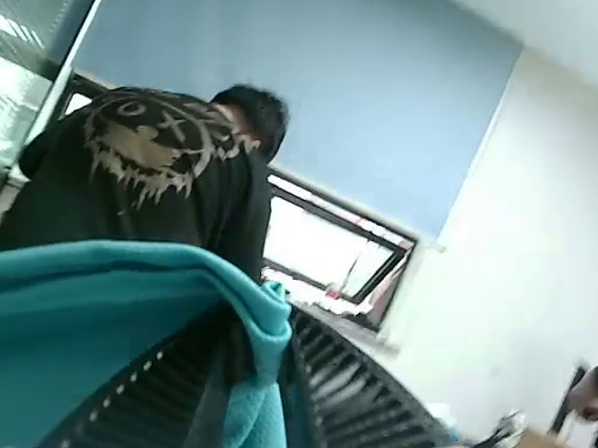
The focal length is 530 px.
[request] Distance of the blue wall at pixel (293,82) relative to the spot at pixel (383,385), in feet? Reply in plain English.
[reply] Somewhere around 6.7 ft.
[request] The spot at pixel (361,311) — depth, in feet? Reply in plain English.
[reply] Roughly 7.4 ft from the viewpoint.
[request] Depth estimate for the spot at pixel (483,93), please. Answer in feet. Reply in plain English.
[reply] Roughly 7.6 ft from the viewpoint.
